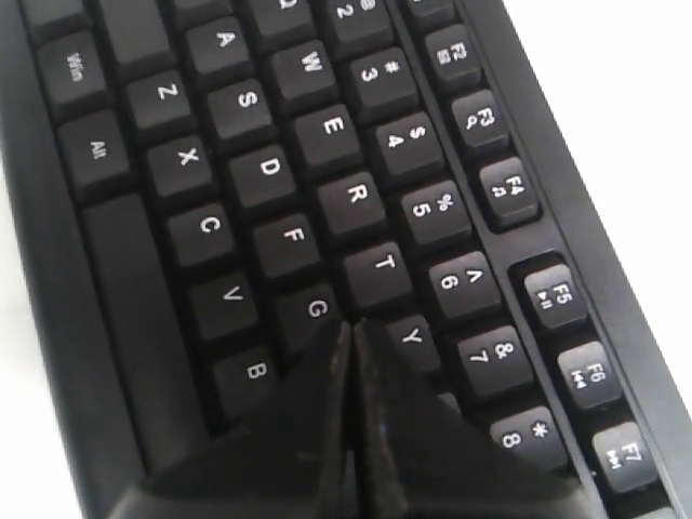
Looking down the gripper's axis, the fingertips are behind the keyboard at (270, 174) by 1.3 inches.
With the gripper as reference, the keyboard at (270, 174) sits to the left.
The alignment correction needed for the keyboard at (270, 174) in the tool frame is 0.8 inches to the left and 1.6 inches up.
